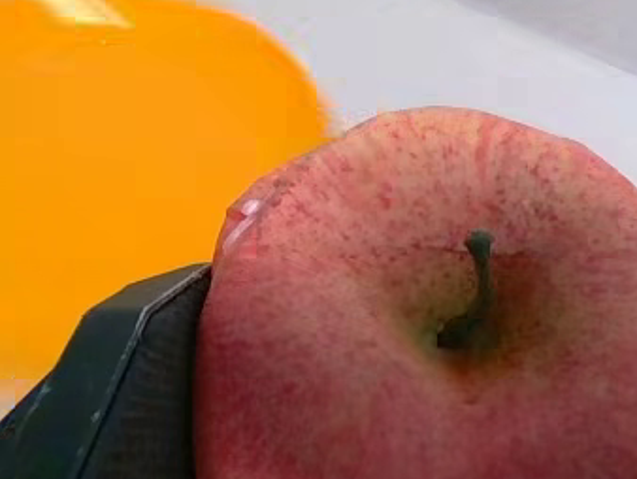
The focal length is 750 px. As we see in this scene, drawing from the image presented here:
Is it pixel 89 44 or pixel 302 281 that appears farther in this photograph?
pixel 89 44

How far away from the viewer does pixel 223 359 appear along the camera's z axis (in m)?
0.080

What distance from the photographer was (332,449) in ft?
0.235

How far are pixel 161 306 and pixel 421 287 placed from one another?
2.9 cm

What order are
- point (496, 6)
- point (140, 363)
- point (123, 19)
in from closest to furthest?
point (140, 363) → point (123, 19) → point (496, 6)

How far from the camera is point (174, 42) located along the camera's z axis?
0.324 m

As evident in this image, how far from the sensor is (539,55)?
36.6cm

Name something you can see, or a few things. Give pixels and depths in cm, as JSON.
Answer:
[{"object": "apple", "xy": [455, 395], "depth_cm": 7.5}]

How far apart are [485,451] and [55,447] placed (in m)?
0.038

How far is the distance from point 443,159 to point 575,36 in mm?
326

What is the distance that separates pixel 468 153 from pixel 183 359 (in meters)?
0.042

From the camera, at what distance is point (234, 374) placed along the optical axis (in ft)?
0.258

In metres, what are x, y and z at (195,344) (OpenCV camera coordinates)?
(-0.014, 0.012, 0.084)

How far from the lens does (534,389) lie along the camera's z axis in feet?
0.246

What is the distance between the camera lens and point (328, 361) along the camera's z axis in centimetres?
7.6

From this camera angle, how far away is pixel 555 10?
397 mm

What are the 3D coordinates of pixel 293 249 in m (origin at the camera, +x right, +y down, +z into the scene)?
(-0.003, 0.001, 0.085)

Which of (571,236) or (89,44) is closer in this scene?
(571,236)
